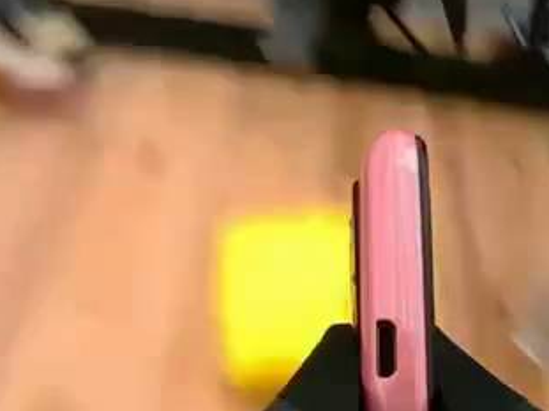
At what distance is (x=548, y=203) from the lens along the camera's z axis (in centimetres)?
49.0

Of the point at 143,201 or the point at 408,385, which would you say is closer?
the point at 408,385

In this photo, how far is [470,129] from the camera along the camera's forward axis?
0.561 metres

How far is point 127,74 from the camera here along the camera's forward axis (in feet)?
1.915

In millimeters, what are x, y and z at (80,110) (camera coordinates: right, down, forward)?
(-171, -84, 540)

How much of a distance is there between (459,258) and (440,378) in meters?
0.379

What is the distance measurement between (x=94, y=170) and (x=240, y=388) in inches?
9.18

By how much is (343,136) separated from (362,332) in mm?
467

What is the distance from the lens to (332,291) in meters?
0.361

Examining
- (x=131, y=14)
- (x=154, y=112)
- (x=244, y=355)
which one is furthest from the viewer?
(x=131, y=14)

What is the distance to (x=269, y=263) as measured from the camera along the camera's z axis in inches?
15.07

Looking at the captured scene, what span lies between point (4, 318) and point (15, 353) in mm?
29

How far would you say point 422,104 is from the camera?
0.585 m

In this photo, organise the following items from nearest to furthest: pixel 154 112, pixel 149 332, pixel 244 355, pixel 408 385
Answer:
pixel 408 385 < pixel 244 355 < pixel 149 332 < pixel 154 112

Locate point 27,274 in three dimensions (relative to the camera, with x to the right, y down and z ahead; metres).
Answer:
(-0.168, 0.048, 0.408)

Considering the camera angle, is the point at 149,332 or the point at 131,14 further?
the point at 131,14

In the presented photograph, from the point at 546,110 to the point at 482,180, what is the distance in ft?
0.523

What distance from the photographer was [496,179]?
510 mm

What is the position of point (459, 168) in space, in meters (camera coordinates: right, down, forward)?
(0.171, -0.034, 0.517)

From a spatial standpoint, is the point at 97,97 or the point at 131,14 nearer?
the point at 97,97

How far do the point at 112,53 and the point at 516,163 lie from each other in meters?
0.414

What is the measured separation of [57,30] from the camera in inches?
22.51

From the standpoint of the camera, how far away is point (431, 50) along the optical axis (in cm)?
60.8
